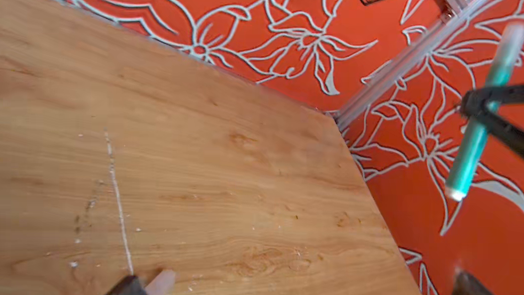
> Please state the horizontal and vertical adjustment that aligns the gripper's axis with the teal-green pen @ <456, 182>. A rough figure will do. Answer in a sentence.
Aligning the claw with the teal-green pen @ <456, 182> in gripper coordinates takes 12 cm right and 8 cm down.
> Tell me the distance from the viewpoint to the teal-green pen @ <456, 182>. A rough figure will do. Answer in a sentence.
In this image, the depth of the teal-green pen @ <456, 182> is roughly 25 cm.
